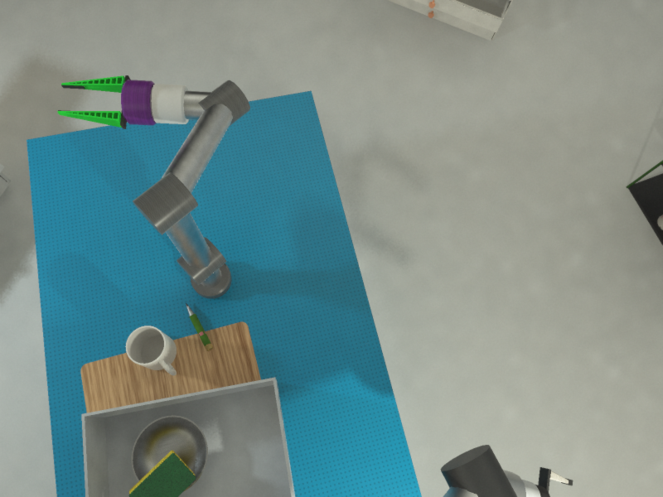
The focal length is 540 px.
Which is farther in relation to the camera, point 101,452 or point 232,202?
point 232,202

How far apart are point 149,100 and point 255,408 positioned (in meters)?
0.68

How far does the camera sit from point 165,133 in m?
1.38

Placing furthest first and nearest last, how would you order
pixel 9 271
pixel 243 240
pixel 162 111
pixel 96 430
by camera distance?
pixel 9 271
pixel 243 240
pixel 96 430
pixel 162 111

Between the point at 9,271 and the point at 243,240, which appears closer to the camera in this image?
the point at 243,240

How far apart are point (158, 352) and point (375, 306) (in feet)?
3.30

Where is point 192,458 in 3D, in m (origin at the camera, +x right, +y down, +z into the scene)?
(-0.294, 0.445, 1.135)

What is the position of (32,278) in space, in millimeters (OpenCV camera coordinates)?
(-1110, 112, 1991)

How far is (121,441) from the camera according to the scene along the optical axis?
114.0cm

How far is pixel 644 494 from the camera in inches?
74.50

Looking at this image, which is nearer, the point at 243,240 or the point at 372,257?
the point at 243,240

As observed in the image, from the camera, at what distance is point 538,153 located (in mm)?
2302

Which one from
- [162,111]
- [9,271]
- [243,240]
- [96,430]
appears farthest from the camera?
[9,271]

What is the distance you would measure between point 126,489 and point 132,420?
13.6 centimetres

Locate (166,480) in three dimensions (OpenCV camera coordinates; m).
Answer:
(-0.320, 0.450, 1.042)

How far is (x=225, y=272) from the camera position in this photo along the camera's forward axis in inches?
48.80

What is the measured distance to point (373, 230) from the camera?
2140 mm

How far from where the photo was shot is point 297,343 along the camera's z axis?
1233mm

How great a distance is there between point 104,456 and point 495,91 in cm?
208.5

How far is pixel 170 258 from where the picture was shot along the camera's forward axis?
127.7 cm

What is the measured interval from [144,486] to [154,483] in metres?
0.02

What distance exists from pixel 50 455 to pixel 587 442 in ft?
6.14

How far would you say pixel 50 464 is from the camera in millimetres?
1799
